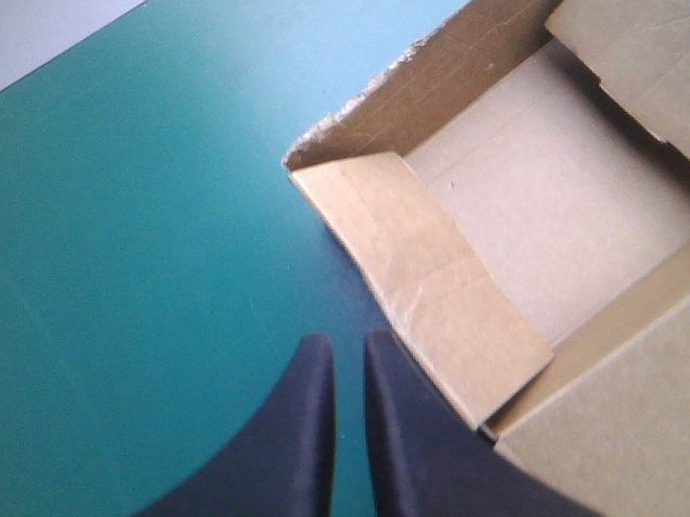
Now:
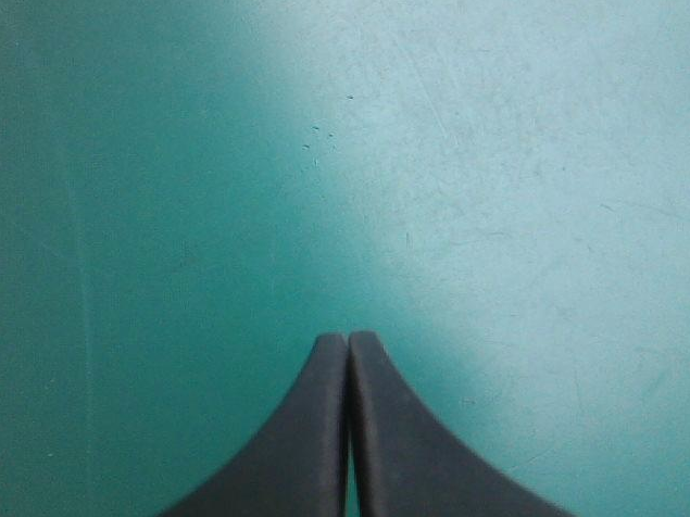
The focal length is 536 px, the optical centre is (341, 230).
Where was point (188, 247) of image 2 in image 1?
out of view
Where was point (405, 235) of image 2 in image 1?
out of view
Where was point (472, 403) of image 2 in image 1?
out of view
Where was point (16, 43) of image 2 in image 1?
[63, 375]
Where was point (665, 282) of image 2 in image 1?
out of view
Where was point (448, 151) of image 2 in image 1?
hidden
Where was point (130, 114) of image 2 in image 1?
[173, 440]
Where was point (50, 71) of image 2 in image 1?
[96, 401]
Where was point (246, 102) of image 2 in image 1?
hidden
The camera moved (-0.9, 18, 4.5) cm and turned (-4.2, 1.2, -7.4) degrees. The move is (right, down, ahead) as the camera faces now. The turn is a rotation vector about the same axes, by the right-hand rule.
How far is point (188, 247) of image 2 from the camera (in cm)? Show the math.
Same point in image 1: out of view, so can't triangulate
Depth ≈ 32.7 cm
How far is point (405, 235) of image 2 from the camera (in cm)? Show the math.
Same point in image 1: out of view, so can't triangulate
Depth ≈ 31.0 cm
